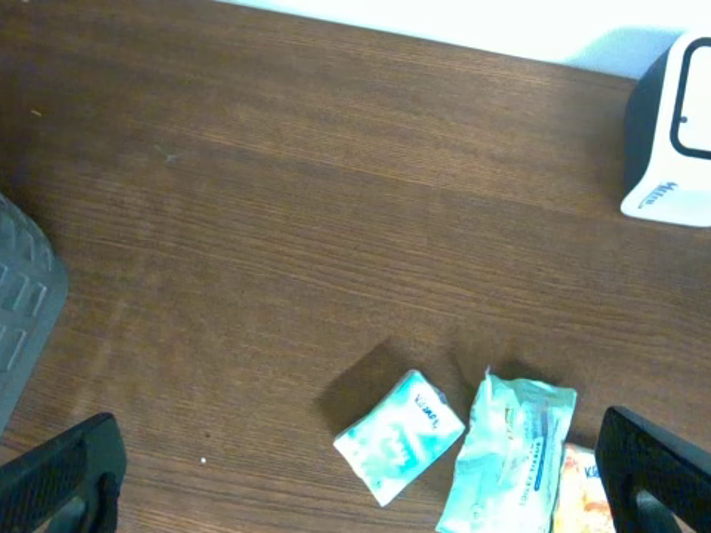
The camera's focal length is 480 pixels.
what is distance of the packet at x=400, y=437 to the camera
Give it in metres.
0.316 metres
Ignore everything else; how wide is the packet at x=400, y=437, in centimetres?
5.1 centimetres
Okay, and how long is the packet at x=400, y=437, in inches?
3.0 inches
